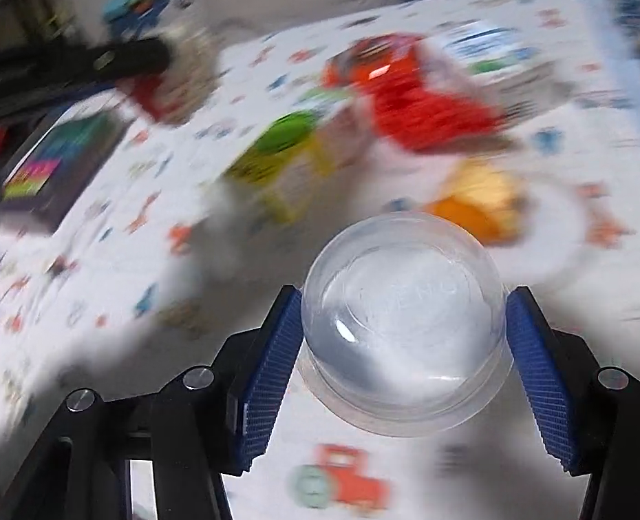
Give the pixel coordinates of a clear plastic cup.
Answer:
(402, 328)

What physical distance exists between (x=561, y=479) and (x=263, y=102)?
0.424 meters

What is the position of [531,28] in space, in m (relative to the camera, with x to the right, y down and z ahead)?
(0.212, -0.235, 0.349)

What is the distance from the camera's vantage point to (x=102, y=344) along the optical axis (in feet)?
0.967

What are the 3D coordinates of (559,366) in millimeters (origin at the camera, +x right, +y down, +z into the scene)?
(47, 24, 75)

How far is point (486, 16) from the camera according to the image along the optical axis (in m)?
0.398

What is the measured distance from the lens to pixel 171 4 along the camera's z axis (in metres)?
1.219

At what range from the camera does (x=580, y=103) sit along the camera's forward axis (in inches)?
10.19

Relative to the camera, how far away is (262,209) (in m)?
0.267

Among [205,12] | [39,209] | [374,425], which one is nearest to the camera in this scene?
[374,425]

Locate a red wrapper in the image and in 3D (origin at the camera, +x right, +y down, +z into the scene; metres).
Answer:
(422, 108), at (0.066, -0.099, 0.261)

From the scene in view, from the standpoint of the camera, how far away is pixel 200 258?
31.0 centimetres

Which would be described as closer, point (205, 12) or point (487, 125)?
point (487, 125)

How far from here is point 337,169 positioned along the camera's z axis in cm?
30.7

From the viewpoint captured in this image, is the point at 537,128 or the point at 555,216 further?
the point at 537,128

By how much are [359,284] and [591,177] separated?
0.180 metres

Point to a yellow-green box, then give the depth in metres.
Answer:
[285,156], 0.270 metres

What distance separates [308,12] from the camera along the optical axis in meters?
1.042

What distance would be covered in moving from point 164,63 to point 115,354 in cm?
20.5
